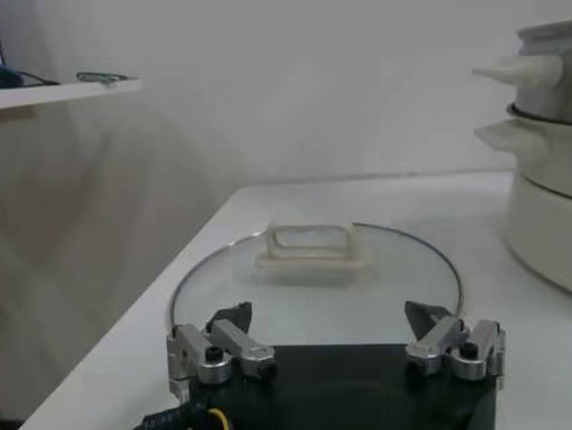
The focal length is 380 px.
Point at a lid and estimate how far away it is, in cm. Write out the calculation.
Pixel: (330, 297)
Edges: (178, 286), (460, 282)
Size in the image = √((460 - 178)² + (286 - 282)²) = 282 px
Physical size ≈ 28.8 cm
Distance from the camera = focal length × physical size / size in the image = 380 × 28.8 / 282 = 38.8 cm
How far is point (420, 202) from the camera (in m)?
0.576
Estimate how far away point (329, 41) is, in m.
0.637
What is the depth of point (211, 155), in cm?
73.4
